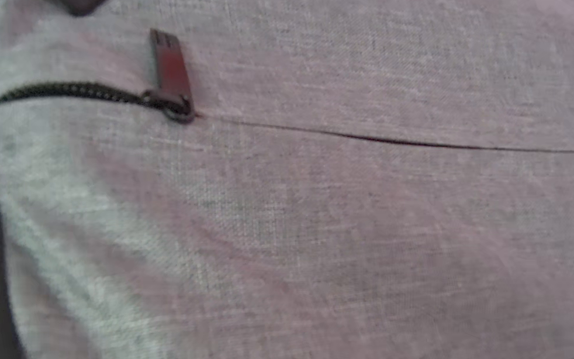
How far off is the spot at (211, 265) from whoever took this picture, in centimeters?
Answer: 7.8 cm.
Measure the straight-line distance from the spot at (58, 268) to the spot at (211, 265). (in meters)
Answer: 0.029 m.
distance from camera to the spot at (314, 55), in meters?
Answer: 0.133 m.
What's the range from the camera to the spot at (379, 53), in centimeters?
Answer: 14.8 cm.
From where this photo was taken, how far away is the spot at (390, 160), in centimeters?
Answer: 12.6 cm.
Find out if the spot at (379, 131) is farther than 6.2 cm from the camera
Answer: Yes.
